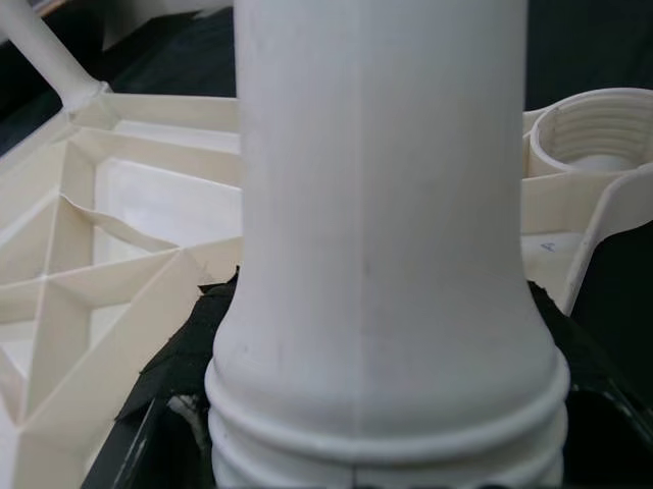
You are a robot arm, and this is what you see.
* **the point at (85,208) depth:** 29.6 cm
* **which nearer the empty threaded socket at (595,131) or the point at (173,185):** The empty threaded socket at (595,131)
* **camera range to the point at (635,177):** 14.8 cm
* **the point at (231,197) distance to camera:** 27.2 cm
